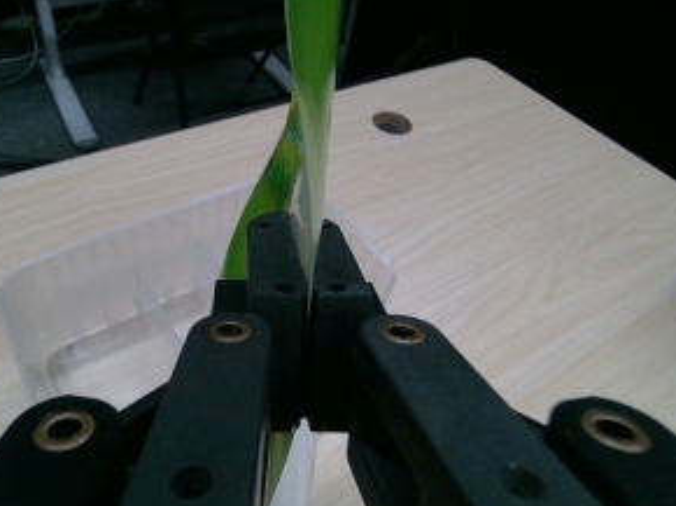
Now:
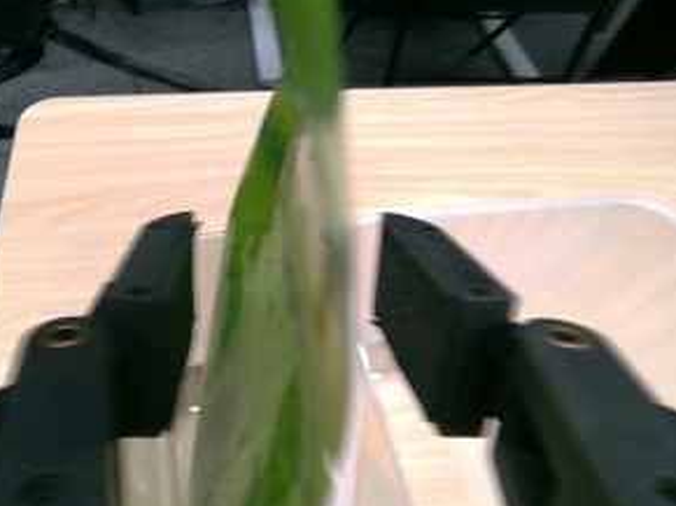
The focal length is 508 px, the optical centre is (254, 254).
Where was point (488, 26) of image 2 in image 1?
[256, 56]
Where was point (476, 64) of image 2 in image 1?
[256, 88]
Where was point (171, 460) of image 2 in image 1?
hidden
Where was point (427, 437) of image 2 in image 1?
hidden
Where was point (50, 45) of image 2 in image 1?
out of view
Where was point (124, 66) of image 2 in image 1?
out of view
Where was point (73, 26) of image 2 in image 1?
out of view
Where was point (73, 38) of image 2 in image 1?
out of view
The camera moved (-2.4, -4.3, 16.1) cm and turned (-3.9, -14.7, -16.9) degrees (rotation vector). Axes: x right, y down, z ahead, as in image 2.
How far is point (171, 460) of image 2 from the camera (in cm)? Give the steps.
Match in image 1: hidden, so can't triangulate
Depth ≈ 21.9 cm
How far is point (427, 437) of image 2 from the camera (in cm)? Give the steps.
Match in image 1: hidden, so can't triangulate
Depth ≈ 24.0 cm
